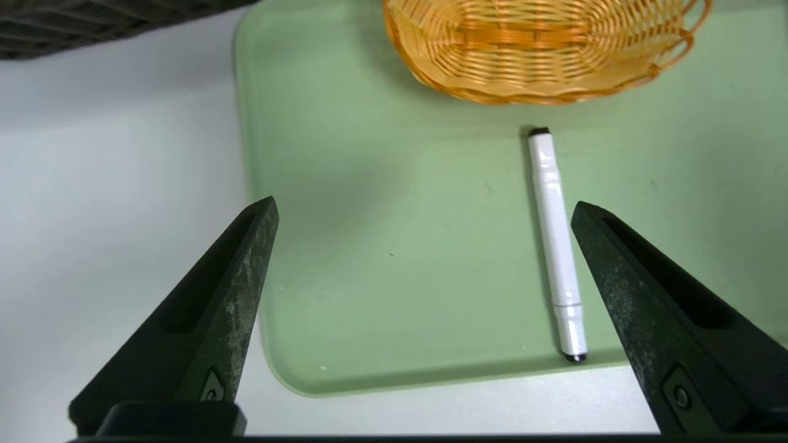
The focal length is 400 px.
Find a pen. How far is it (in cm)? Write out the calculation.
Location: (556, 246)
Edges: (536, 129), (576, 361)
Span in pixels = √((576 - 536)² + (361 - 129)²) = 235 px
True span ≈ 15.2 cm
Distance from the camera = focal length × true span / span in pixels = 400 × 15.2 / 235 = 25.9 cm
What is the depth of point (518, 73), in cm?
25.2
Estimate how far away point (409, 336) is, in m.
0.267
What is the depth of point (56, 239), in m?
0.275
